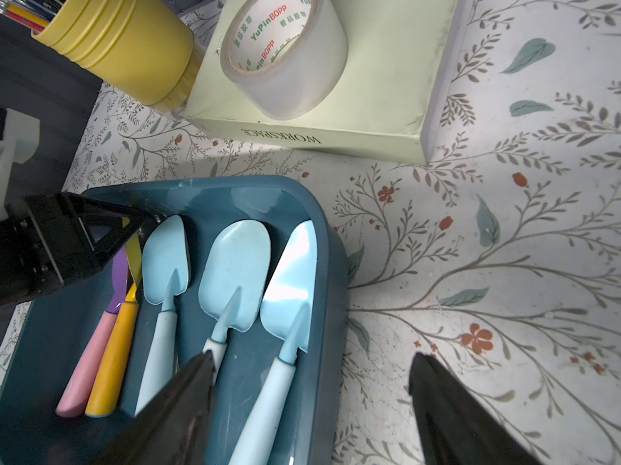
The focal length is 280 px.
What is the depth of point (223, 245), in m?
0.259
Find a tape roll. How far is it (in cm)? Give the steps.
Location: (279, 41)
Edges: (247, 0), (333, 86)
Apparent size = √((333 − 247)² + (86 − 0)²) = 122 px
Physical size ≈ 10.4 cm
Depth = focal length × physical size / apparent size = 280 × 10.4 / 122 = 23.9 cm
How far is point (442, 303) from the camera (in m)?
0.179
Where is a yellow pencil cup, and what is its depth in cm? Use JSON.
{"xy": [115, 29], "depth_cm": 27.3}
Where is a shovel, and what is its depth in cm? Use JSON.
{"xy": [287, 301], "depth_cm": 21.8}
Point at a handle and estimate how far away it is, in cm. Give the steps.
Location: (254, 446)
Edges: (251, 410), (279, 422)
Apparent size = √((279 − 251)² + (422 − 410)²) = 30 px
Physical size ≈ 2.1 cm
Depth = focal length × physical size / apparent size = 280 × 2.1 / 30 = 19.6 cm
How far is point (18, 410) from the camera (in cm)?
27.4
